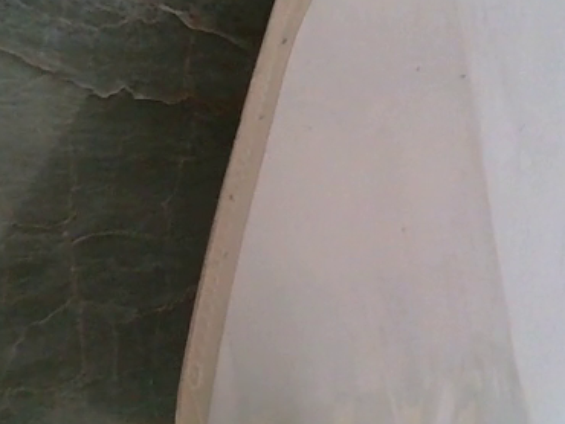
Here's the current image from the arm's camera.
Given the files located at column 452, row 185 and the surface at column 136, row 214, the farther one from the lens is the files located at column 452, row 185.
Relative to the camera, the surface at column 31, row 319 sits at a depth of 0.127 meters.
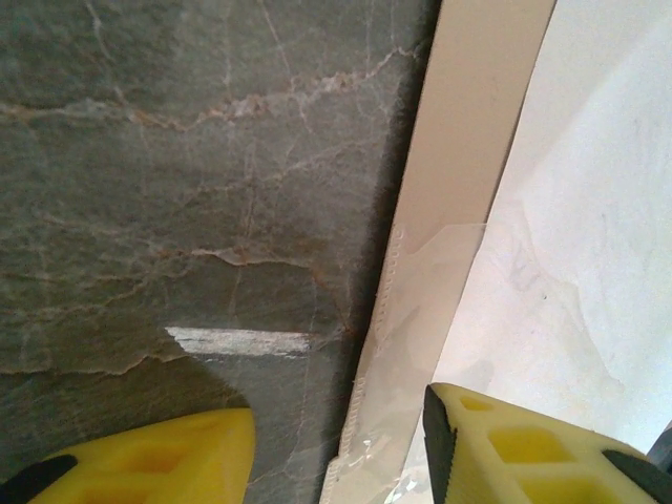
Given the surface at column 406, row 153 and the sheet located at column 597, row 243, the farther one from the lens is the sheet located at column 597, row 243.
Relative to the camera, the surface at column 322, row 225 sits at a depth of 0.081 meters.
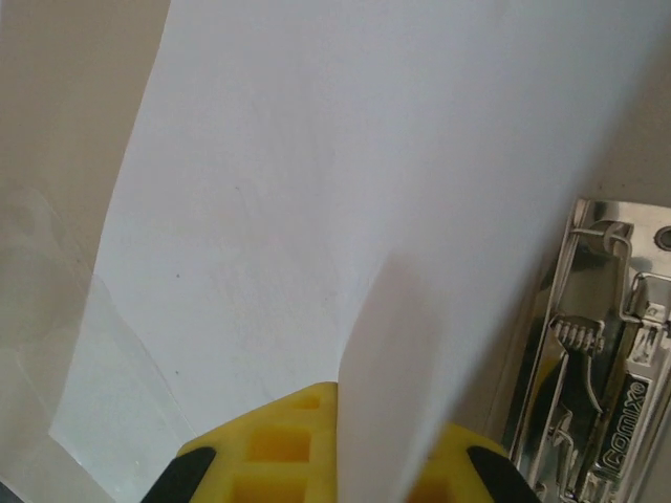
Given the surface at column 18, row 138 and the pinched sheet located at column 367, row 189, the farther one from the lens is the surface at column 18, row 138.
Relative to the camera, the surface at column 585, row 197 sits at a depth of 0.101 meters.
